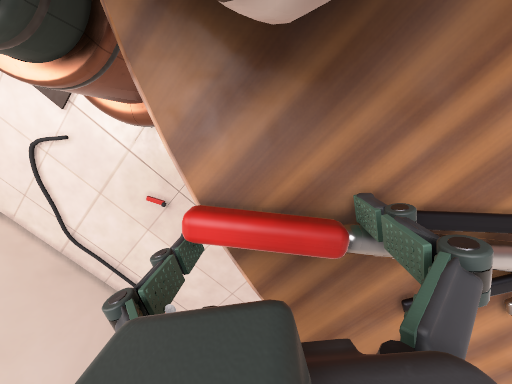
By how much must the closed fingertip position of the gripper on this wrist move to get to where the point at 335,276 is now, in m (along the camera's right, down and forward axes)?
(0.060, 0.051, 0.010)

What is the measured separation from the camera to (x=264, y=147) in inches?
5.83

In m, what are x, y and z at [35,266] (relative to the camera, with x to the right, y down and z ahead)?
(-1.152, 0.389, 0.998)

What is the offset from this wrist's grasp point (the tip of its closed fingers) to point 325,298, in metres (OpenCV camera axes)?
(0.054, 0.076, 0.019)

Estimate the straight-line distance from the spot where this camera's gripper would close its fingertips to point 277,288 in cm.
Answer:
6.9

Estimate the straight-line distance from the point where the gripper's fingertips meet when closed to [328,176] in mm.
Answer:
62

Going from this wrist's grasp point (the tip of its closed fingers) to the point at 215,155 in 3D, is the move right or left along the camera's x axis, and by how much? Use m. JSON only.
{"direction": "left", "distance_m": 0.047}

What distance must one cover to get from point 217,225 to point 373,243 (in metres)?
0.117

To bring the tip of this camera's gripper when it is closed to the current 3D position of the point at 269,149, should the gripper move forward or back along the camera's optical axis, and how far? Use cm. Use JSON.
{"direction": "back", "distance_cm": 2.1}

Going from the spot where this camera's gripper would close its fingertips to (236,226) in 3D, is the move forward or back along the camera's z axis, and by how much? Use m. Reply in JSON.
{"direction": "back", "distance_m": 0.029}

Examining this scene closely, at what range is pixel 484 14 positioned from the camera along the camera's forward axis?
11.6 cm

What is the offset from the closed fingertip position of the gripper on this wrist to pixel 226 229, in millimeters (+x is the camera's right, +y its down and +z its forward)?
(-36, -1, -29)

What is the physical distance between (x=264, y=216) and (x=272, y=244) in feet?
0.070

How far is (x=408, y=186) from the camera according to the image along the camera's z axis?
0.150 metres

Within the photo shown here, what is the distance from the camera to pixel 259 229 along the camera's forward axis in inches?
5.49

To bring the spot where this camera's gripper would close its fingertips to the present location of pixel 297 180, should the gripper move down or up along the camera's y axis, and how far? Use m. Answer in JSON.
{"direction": "up", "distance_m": 0.038}

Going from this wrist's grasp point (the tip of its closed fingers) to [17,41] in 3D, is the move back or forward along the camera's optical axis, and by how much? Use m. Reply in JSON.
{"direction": "forward", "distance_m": 0.144}

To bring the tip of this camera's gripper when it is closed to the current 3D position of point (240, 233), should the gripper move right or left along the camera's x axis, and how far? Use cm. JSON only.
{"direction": "left", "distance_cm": 2.6}

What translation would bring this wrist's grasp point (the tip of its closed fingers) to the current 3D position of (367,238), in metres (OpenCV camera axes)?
(0.069, 0.006, -0.026)

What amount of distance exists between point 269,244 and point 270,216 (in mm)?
21
